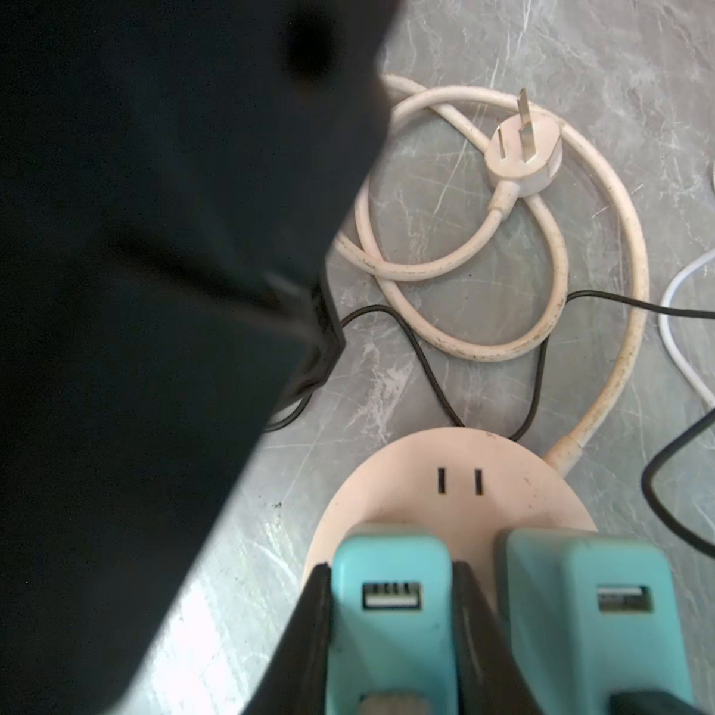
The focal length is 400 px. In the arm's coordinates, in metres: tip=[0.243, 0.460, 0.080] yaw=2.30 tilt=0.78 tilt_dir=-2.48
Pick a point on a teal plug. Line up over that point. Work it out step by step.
Teal plug: at (392, 632)
Where the gripper would land: (387, 574)
Gap right in the image ≈ 0.000 m
Gap up in the image ≈ -0.006 m
Image right, in the arm's axes = (cos(yaw), sin(yaw)) = (cos(2.30), sin(2.30)) = (-0.666, 0.746)
Image up, in the arm's axes = (-sin(yaw), cos(yaw)) = (-0.746, -0.666)
Move = gap right · image right + gap up · image up = 0.000 · (-0.666, 0.746) + (-0.006) · (-0.746, -0.666) = (0.004, 0.004) m
Target = tip + move = (0.243, 0.460) + (0.004, 0.004) = (0.247, 0.464) m
Length of the move = √(0.004² + 0.004²) = 0.006 m
Lined up already (within 0.02 m)? 0.006 < 0.02, so yes
